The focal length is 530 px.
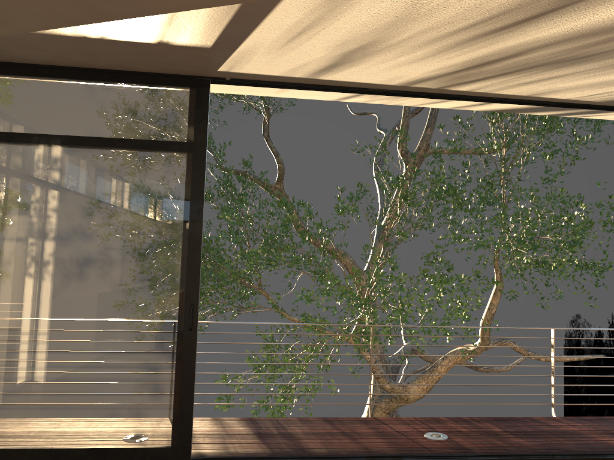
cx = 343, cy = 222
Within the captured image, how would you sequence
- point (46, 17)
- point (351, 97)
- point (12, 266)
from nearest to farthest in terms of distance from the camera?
point (46, 17) → point (12, 266) → point (351, 97)

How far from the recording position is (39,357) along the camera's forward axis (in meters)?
3.26

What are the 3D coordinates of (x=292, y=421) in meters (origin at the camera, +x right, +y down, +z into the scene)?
(-0.41, 1.61, 4.25)

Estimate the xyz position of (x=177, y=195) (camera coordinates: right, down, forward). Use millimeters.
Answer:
(-1078, -172, 3436)

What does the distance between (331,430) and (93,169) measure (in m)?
2.54

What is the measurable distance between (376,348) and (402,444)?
29.3 feet

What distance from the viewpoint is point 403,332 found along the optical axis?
47.7ft

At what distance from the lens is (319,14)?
2.09 m

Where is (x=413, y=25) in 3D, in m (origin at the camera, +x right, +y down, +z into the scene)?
(0.28, -0.81, 2.17)

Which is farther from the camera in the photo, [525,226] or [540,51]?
[525,226]

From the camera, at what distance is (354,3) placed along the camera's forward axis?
1950mm

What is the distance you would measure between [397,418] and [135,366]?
7.24 feet

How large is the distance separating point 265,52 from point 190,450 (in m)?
2.44

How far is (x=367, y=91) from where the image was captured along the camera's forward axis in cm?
370

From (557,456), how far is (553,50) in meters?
2.74

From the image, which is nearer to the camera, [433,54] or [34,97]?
[433,54]

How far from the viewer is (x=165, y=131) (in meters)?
3.46

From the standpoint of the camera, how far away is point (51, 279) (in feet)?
10.8

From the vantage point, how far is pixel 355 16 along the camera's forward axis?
210cm

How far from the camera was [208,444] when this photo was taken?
3.66 m

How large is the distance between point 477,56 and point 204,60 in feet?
4.96

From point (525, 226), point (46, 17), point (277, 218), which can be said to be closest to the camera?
point (46, 17)

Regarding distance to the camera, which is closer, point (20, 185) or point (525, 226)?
point (20, 185)
